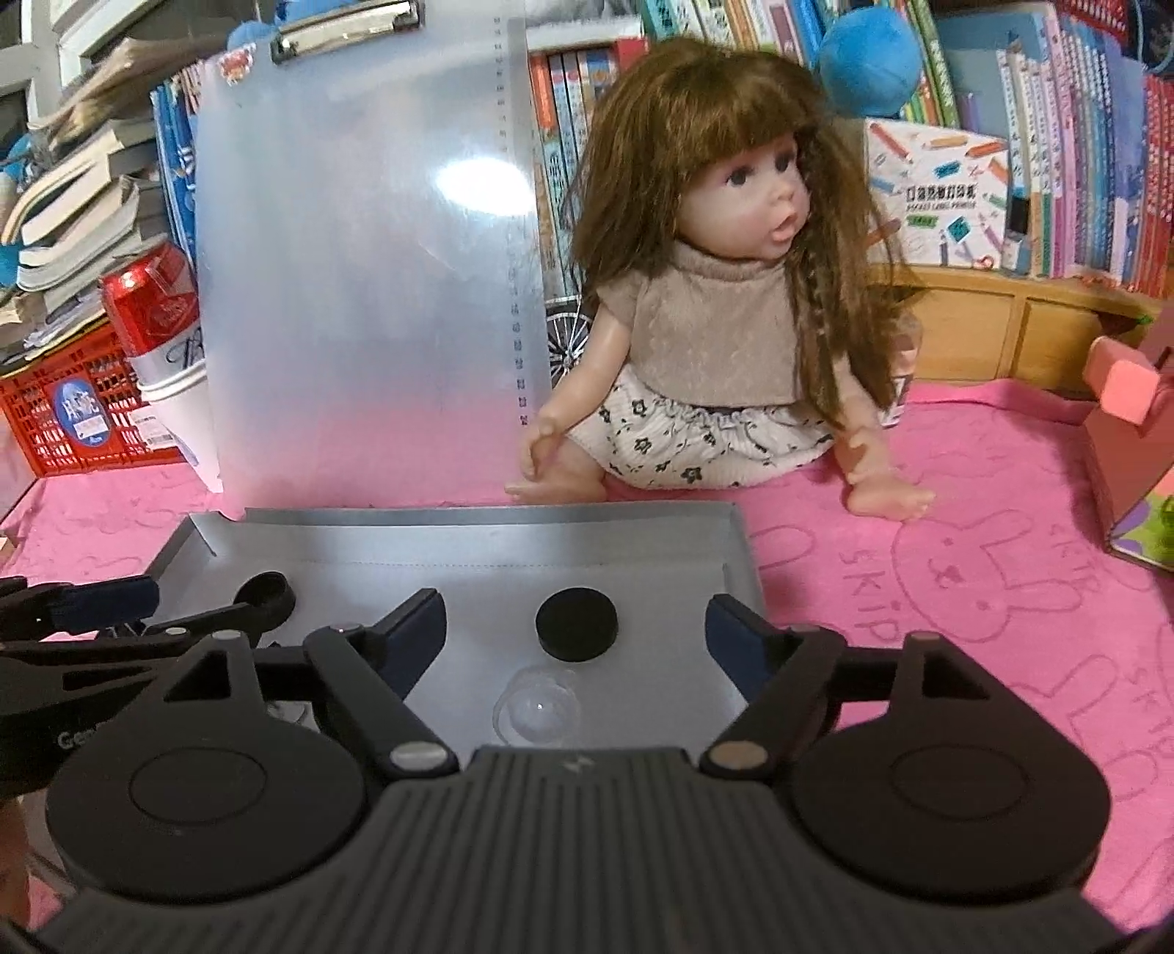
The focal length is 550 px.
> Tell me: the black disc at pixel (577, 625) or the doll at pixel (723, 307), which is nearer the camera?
The black disc is in front.
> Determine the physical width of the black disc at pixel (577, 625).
Around 3.3 cm across.
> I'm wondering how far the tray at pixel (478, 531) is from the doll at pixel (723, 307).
~15.7 cm
